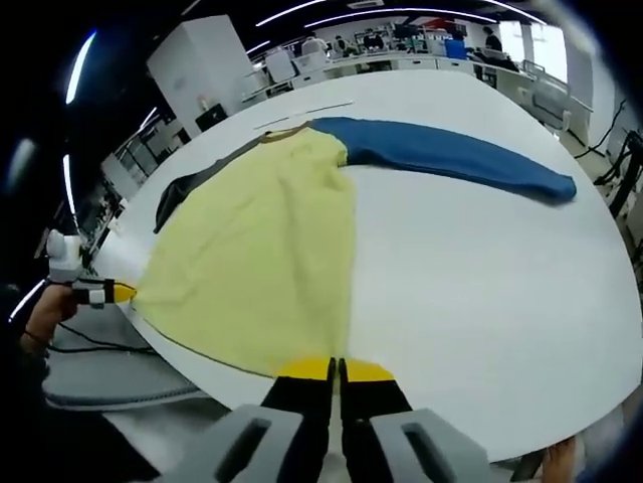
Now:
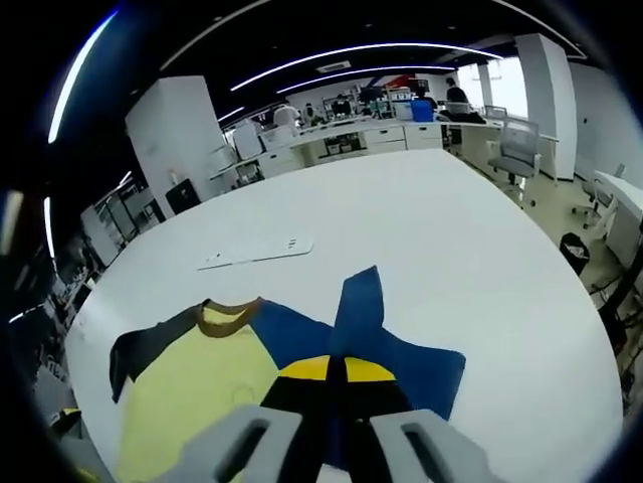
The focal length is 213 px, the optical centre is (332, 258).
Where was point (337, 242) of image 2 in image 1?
[371, 98]
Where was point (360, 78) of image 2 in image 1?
[394, 16]
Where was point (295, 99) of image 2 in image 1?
[324, 32]
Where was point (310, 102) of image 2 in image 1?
[341, 35]
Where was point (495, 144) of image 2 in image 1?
[527, 92]
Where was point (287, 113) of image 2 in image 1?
[317, 45]
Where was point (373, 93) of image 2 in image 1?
[408, 31]
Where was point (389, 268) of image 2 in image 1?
[408, 104]
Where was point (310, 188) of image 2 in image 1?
[349, 83]
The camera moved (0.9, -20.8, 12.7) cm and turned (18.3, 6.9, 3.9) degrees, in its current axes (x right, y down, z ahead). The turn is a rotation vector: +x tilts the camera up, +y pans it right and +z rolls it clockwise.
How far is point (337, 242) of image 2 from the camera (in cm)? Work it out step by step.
Match in image 1: (371, 98)
Lens distortion: too large to triangulate
Depth by eye ≈ 36.9 cm
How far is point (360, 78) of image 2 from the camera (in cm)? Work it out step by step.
Match in image 1: (394, 16)
Lens distortion: too large to triangulate
Depth by eye ≈ 384.7 cm
